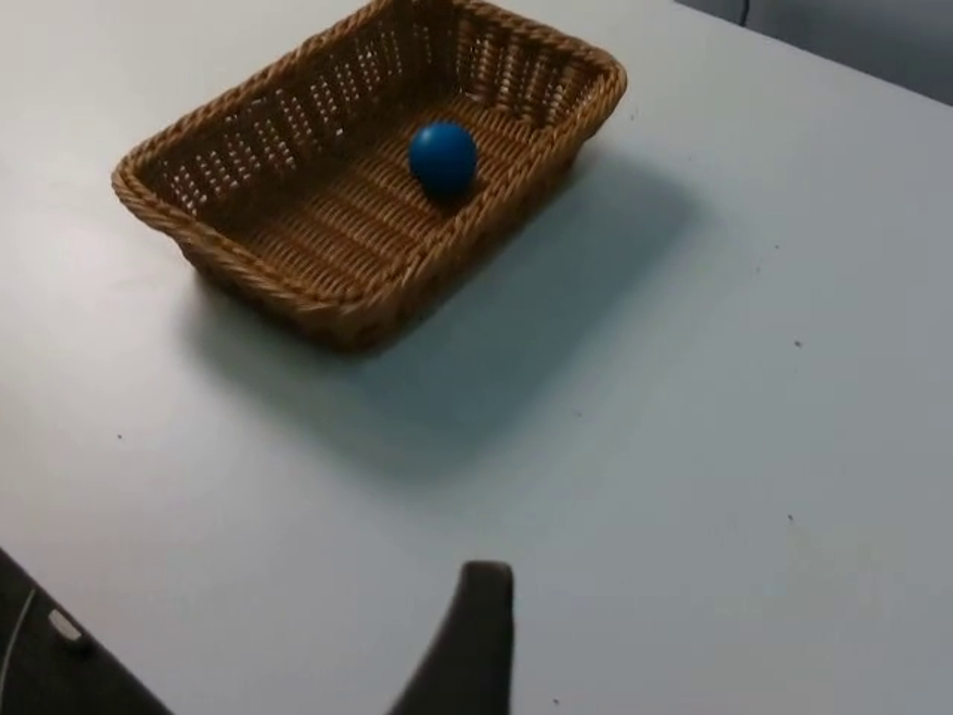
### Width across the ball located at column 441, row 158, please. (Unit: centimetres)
My estimate is 4 centimetres.

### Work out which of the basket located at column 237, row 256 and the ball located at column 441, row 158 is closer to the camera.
The basket is closer to the camera.

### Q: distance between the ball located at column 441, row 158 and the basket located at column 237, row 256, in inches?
Estimated: 6 inches.

